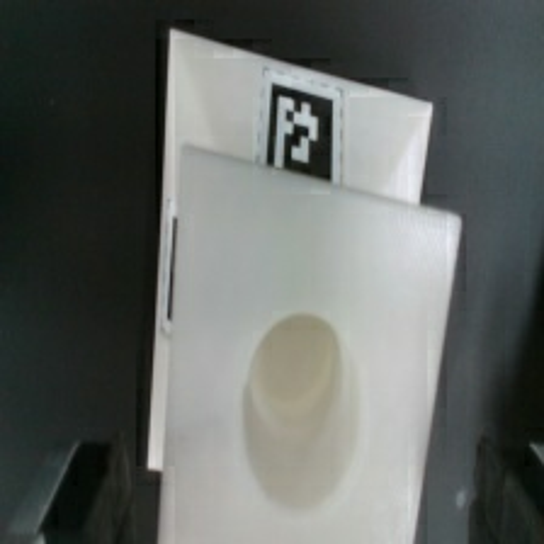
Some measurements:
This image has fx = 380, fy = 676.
- Where along the depth axis is the surface at (409, 319), counting from the camera? Answer in centimeters. No need to be exact. Return JSON.
- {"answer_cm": 8}
- Where along the depth axis is the surface at (401, 384), counting from the camera? Answer in centimeters. No need to be exact. Return JSON.
- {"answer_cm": 8}
- Where along the depth axis is the surface at (336, 486), counting from the camera? Answer in centimeters. No need to be exact. Return JSON.
- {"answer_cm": 8}
